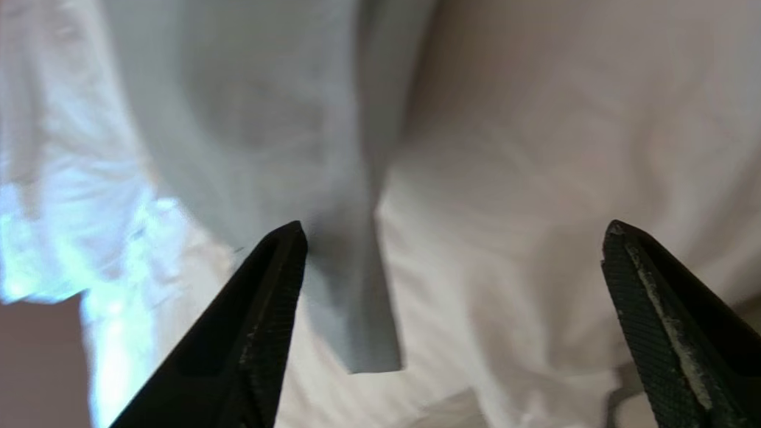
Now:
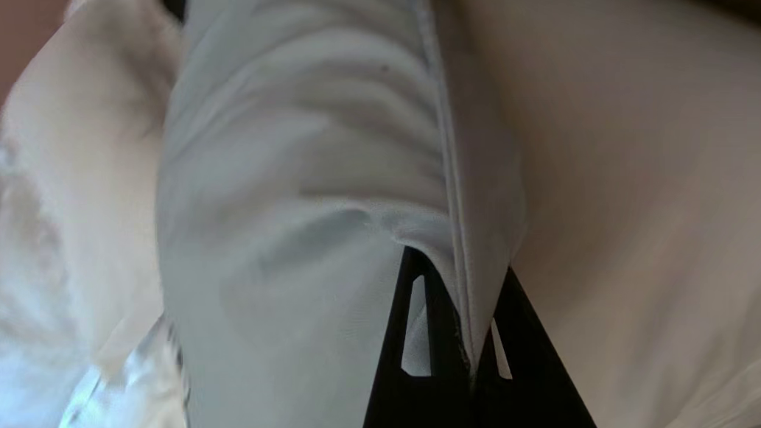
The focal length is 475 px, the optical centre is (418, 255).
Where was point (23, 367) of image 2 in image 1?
[84, 181]
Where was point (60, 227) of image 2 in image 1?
[85, 19]
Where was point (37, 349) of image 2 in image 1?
[93, 162]
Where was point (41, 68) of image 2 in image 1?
out of view
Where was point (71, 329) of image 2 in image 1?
[119, 141]
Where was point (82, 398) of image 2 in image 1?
[144, 215]
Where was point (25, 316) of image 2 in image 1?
[76, 127]
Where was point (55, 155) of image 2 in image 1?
out of view
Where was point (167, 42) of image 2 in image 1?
out of view
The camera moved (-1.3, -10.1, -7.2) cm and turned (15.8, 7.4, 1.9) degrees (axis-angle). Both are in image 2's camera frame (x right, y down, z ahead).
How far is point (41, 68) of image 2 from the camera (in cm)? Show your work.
In image 1: out of view, so can't triangulate
Depth by eye ≈ 95.5 cm
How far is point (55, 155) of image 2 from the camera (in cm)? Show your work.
In image 1: out of view, so can't triangulate
Depth by eye ≈ 85.3 cm
